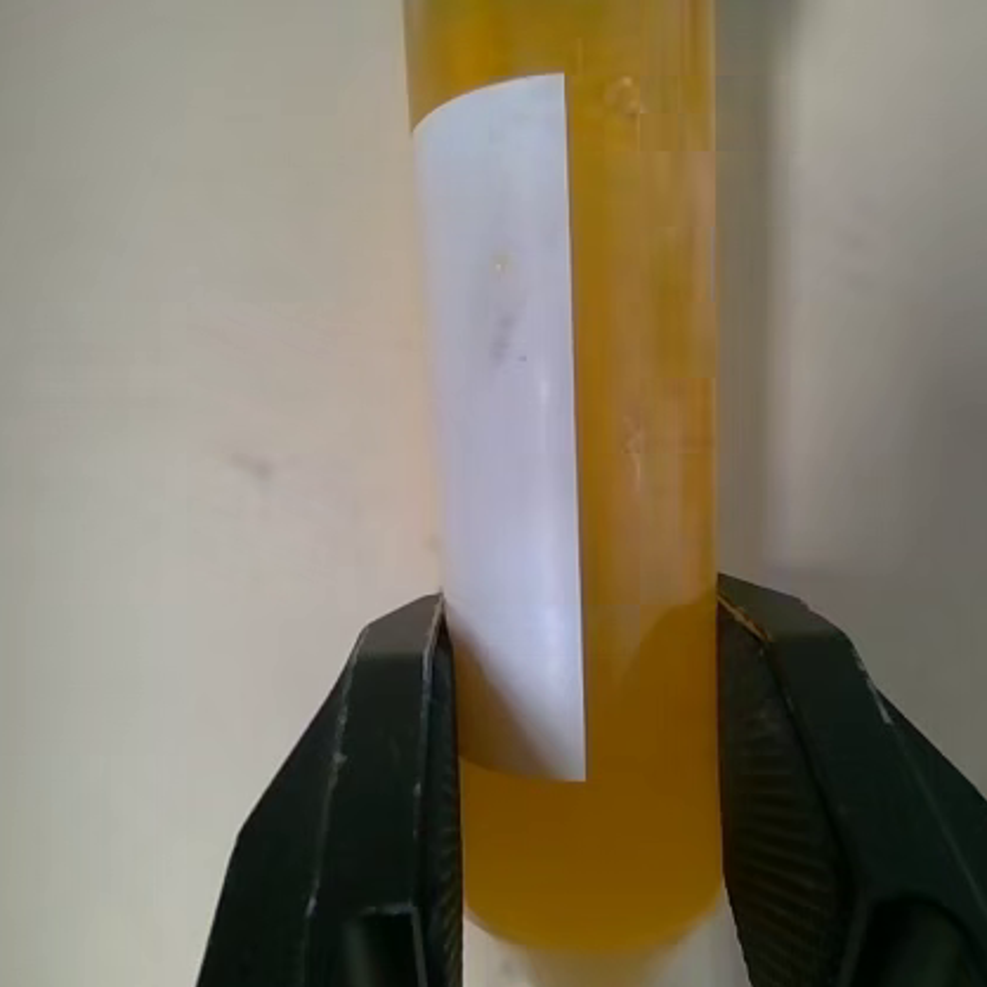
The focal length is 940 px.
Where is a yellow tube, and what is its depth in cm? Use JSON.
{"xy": [563, 404], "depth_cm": 7.4}
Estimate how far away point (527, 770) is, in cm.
8.0
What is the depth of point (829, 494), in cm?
10.6
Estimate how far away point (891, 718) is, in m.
0.067
